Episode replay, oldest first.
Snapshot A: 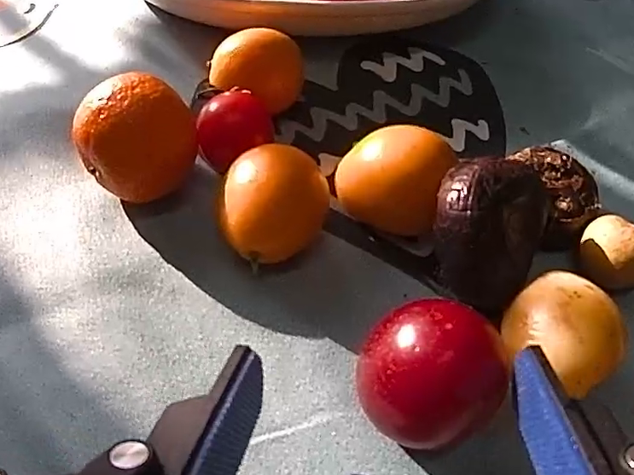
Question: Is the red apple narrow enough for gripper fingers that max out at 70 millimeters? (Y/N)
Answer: Y

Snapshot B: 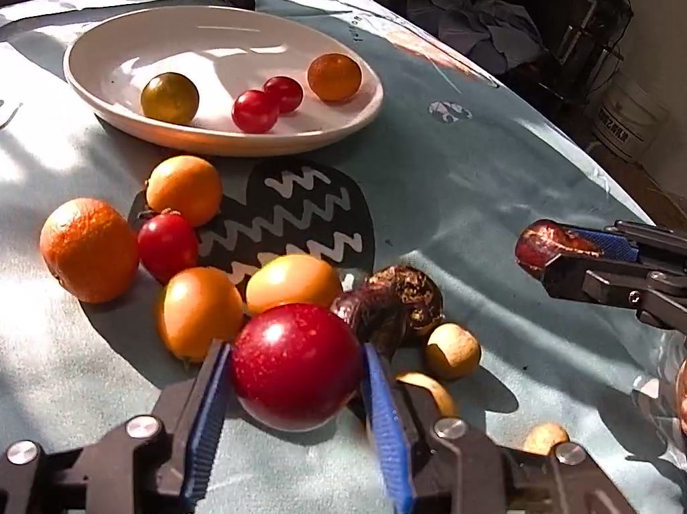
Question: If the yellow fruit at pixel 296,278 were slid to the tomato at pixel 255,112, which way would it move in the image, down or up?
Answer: Up

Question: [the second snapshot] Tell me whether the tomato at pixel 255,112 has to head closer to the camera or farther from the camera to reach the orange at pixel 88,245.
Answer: Closer

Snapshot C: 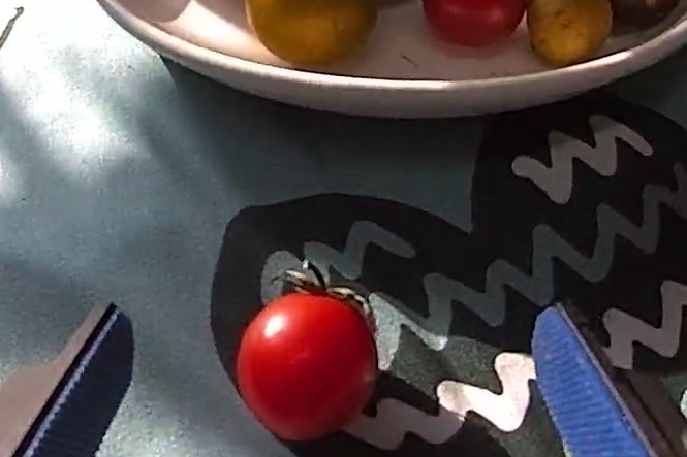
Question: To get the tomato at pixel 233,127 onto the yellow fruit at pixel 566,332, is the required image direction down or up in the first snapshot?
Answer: Down

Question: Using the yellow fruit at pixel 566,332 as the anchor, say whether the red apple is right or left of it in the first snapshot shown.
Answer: Left

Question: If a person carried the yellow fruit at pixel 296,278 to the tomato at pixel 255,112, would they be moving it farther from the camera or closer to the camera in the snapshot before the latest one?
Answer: Farther

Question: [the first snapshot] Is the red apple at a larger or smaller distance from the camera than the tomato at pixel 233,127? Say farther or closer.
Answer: Closer

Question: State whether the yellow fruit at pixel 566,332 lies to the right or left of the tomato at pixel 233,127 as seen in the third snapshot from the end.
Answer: Right

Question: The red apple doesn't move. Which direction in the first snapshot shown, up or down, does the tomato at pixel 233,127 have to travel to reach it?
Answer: Down

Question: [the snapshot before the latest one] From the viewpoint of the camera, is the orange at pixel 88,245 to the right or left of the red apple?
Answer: Left

